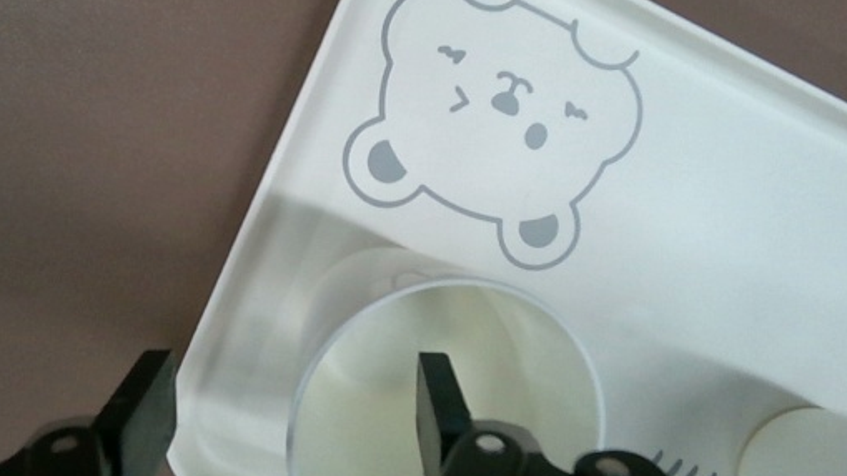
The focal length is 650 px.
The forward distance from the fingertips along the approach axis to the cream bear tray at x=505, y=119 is 0.073m.
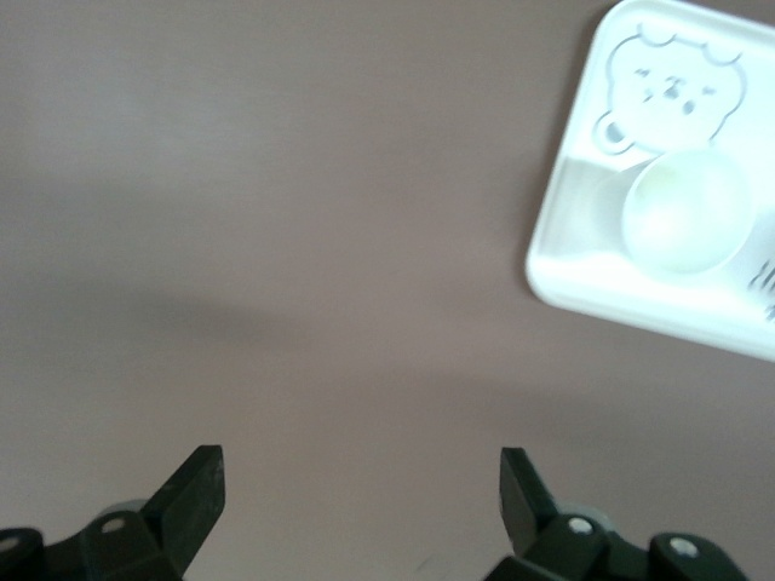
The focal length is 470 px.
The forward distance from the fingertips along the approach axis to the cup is 0.194m.
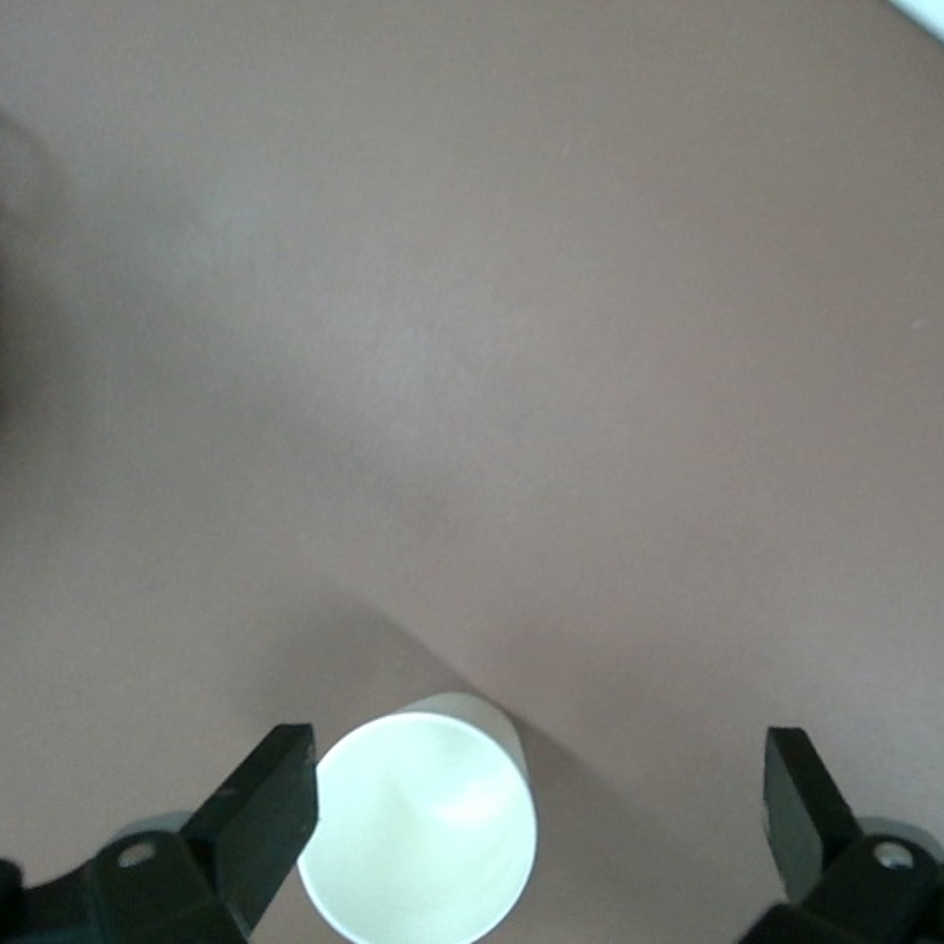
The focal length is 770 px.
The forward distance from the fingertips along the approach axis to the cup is 0.092m.
